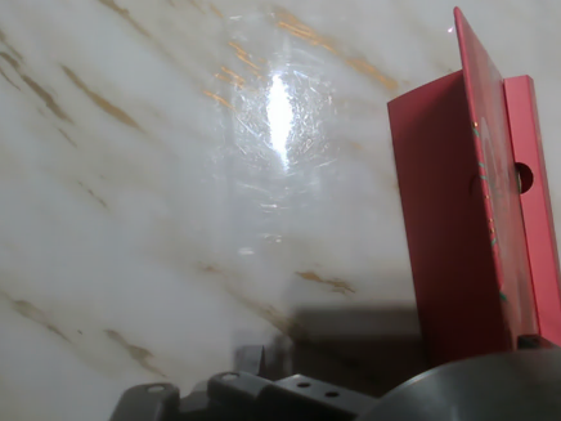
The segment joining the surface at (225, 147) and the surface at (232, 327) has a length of 13.2 centimetres.
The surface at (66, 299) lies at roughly 43.0 centimetres from the camera.
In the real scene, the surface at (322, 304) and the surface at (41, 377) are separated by 21.3 centimetres, point to point.
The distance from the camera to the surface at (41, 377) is 43.1 centimetres.
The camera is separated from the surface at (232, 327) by 42.8 centimetres.
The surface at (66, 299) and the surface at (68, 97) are 14.8 centimetres apart.
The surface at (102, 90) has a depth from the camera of 42.7 centimetres.
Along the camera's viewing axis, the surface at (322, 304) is 42.7 centimetres out.
